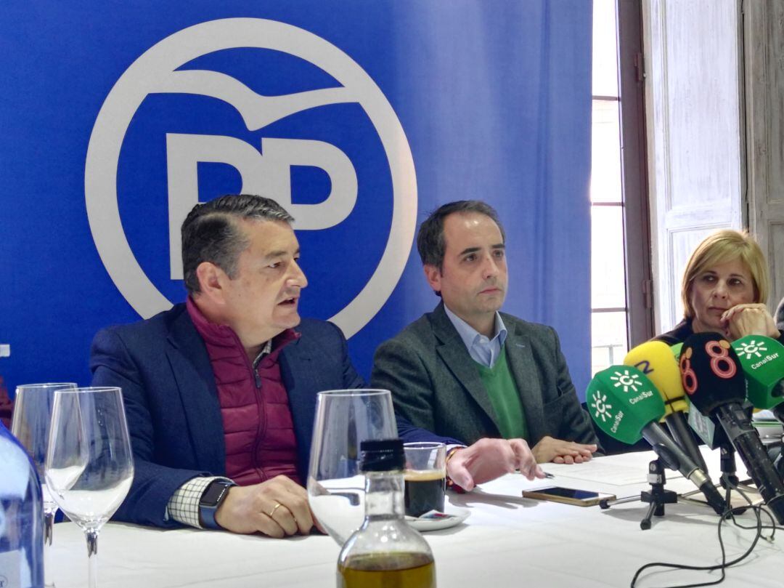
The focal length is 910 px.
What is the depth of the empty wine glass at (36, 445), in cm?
120.6
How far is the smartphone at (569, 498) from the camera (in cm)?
151.4
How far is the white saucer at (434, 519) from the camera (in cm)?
130.3
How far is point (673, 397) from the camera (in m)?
1.377
